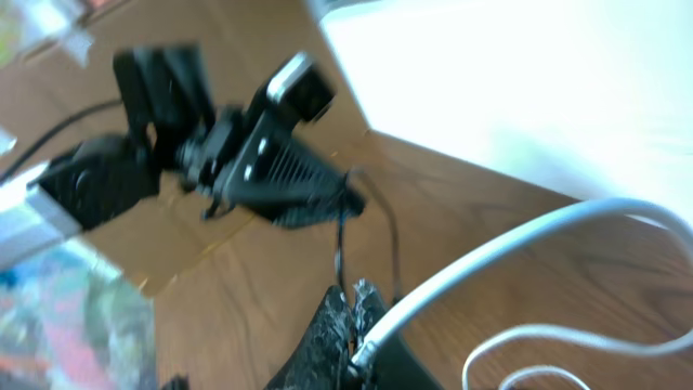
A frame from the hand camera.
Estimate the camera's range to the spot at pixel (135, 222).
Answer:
In camera coordinates, the spot at pixel (135, 222) has a depth of 89.7 centimeters.
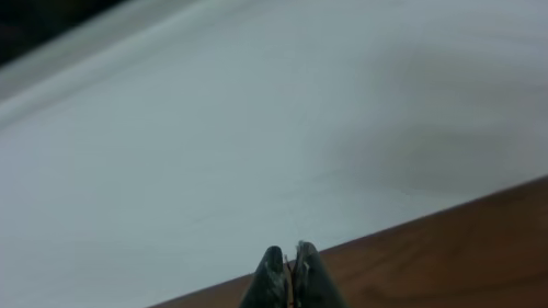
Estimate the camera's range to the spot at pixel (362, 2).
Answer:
In camera coordinates, the spot at pixel (362, 2) has a depth of 25.6 centimeters.
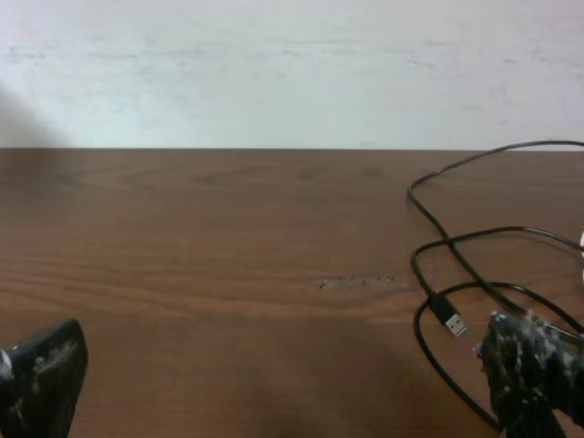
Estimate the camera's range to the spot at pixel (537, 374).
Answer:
In camera coordinates, the spot at pixel (537, 374) has a depth of 7.7 centimeters.
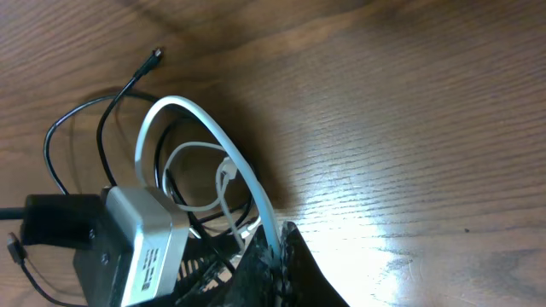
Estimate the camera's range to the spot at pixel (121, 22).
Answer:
In camera coordinates, the spot at pixel (121, 22) has a depth of 25.1 centimeters.
